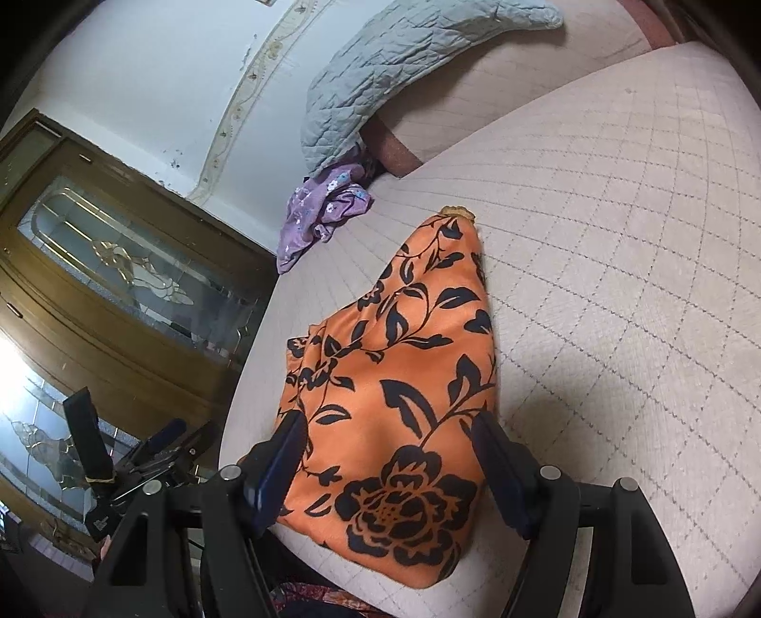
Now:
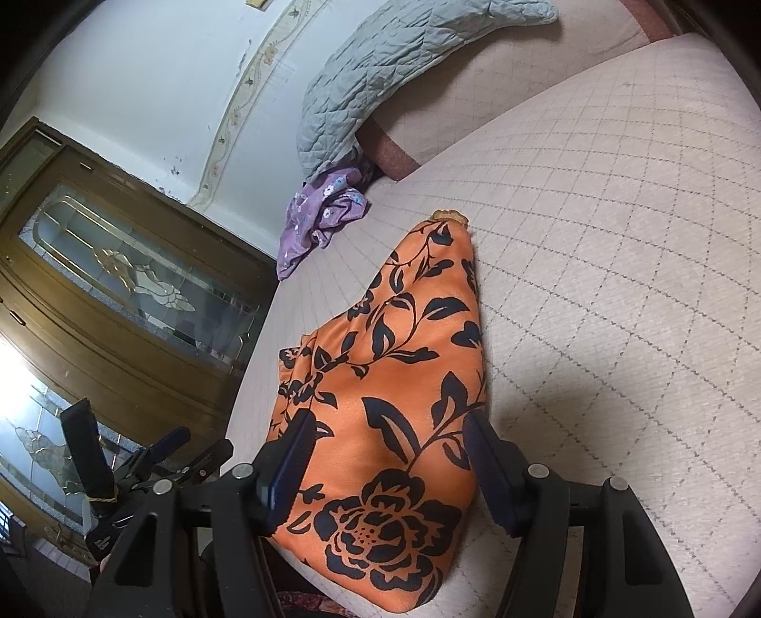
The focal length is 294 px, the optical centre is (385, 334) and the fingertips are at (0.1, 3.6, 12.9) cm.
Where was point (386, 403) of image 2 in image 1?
[404, 384]
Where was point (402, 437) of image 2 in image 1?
[420, 414]
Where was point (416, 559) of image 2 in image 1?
[437, 534]
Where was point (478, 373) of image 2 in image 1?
[489, 356]
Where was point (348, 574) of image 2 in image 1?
[370, 552]
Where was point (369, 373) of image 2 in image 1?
[385, 358]
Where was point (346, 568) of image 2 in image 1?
[368, 547]
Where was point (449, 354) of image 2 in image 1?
[463, 339]
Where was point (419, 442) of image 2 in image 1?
[437, 418]
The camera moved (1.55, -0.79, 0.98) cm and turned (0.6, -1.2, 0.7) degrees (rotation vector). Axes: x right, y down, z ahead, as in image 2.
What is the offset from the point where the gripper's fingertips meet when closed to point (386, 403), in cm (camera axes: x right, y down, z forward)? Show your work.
Same point in image 1: (404, 384)
Lens distortion: small
With the camera's turn undone = (404, 384) rotated by (-0.6, 1.2, -0.7) degrees = (411, 387)
Parallax in x = 411 - 386 = 25 px
Pixels from centre = 411 - 385 = 26 px
Depth = (focal length × move right - pixels from centre × move ahead) / parallax = (294 × 1.55 - 26 × 0.98) / 25 = (455.7 - 25.48) / 25 = 430.22 / 25 = 17.2 cm
Right of the camera = (x - centre x) × depth / focal length = (386 - 385) × 17.2 / 294 = 0.1 cm
Down from the camera = (y - centre y) × depth / focal length = (403 - 334) × 17.2 / 294 = 4.0 cm
Offset = (right, down, depth) - fingertips = (0.1, 4.0, 17.2) - (0.1, 3.6, 12.9) = (0.0, 0.4, 4.3) cm
Is that point where the fingertips would close? no
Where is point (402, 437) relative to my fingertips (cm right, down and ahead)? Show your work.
Same point in image 1: (420, 414)
Lens distortion: small
With the camera's turn undone = (420, 414) rotated by (-0.6, 1.2, -0.7) degrees = (427, 417)
Parallax in x = 427 - 402 = 25 px
Pixels from centre = 427 - 385 = 42 px
Depth = (focal length × move right - pixels from centre × move ahead) / parallax = (294 × 1.55 - 42 × 0.98) / 25 = (455.7 - 41.16) / 25 = 414.54 / 25 = 16.6 cm
Right of the camera ≈ 1.0 cm
Down from the camera ≈ 6.1 cm
Offset = (right, down, depth) - fingertips = (1.0, 6.1, 16.6) - (0.1, 3.6, 12.9) = (0.9, 2.5, 3.7) cm
Is that point where the fingertips would close? no
